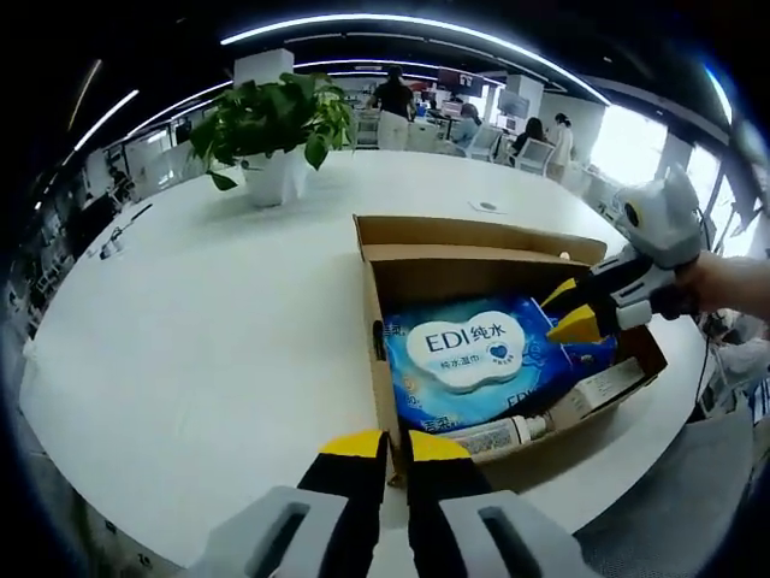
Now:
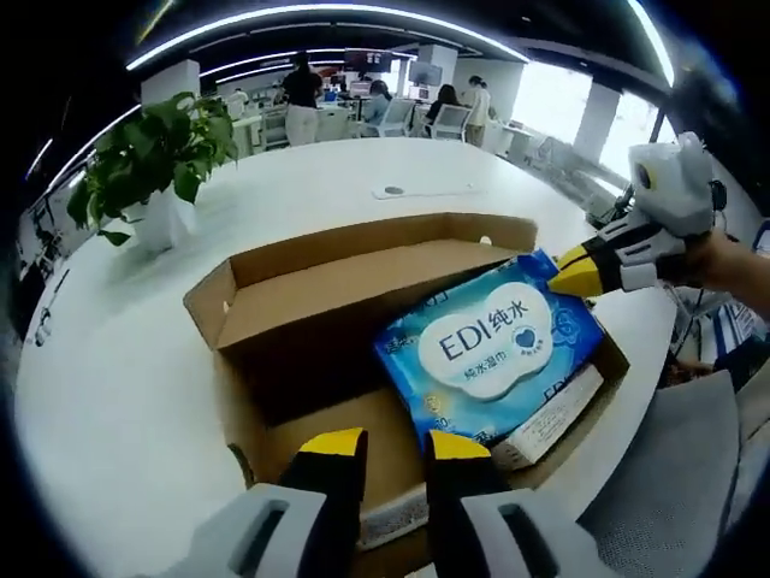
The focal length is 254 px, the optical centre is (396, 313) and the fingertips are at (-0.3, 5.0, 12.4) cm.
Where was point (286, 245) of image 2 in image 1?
[410, 220]
